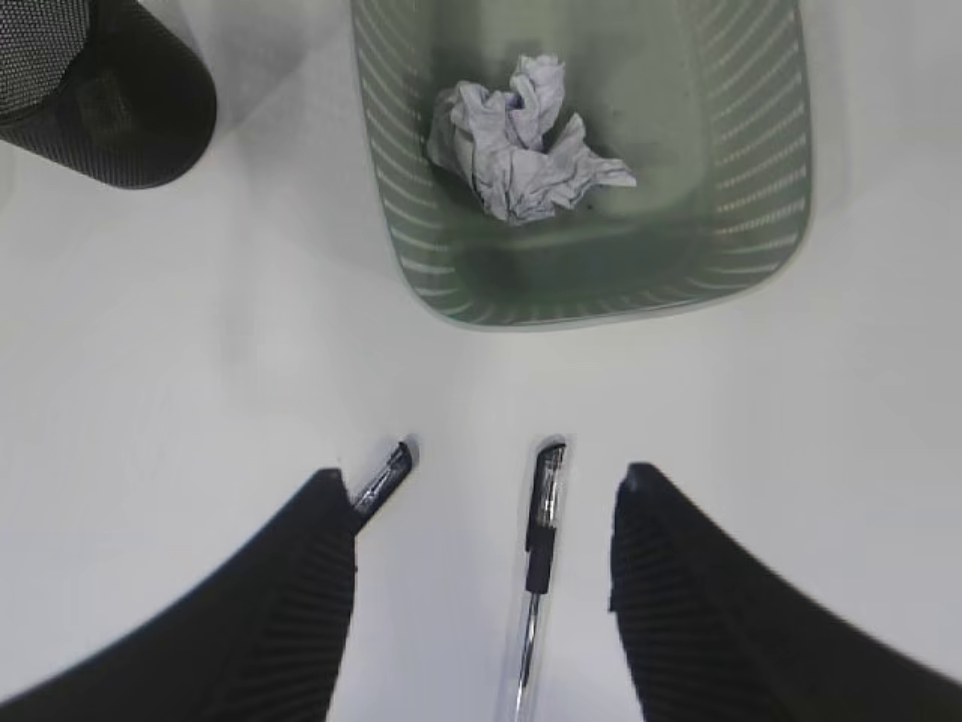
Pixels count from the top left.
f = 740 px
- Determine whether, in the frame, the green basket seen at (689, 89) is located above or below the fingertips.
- The green basket seen at (689, 89) appears above the fingertips in the frame.
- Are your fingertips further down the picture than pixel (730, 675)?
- No.
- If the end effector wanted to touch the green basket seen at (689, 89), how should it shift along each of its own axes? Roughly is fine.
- You'd move 10 centimetres to the right, 3 centimetres up and 26 centimetres forward.
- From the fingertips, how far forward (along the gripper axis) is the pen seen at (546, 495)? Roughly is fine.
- Looks like 18 centimetres.
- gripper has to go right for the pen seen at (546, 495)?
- Yes.
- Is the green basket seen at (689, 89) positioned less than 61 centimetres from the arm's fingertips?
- Yes.
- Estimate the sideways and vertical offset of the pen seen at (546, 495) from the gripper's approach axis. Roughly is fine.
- The sideways and vertical offset from the gripper's axis to the pen seen at (546, 495) is 3 centimetres to the right and 14 centimetres down.
